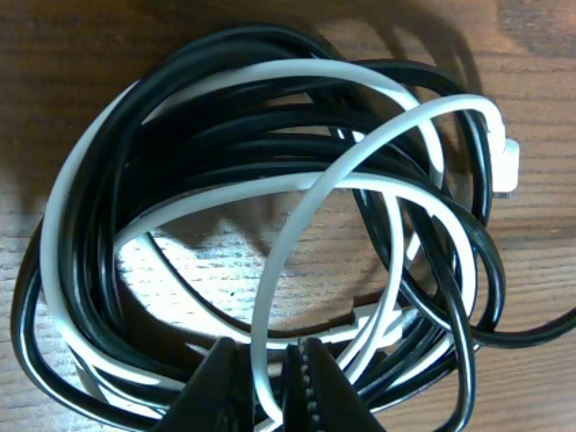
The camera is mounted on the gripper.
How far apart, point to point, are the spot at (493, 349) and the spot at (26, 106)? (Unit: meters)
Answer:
Approximately 0.172 meters.
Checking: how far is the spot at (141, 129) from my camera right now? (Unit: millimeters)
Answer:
Maybe 85 millimeters.
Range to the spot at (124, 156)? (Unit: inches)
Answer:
About 3.3 inches from the camera.
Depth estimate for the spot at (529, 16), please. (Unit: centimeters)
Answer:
Its depth is about 10.5 centimeters.
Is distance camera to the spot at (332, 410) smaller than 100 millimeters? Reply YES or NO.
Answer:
YES
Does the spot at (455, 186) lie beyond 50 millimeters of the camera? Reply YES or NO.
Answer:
YES
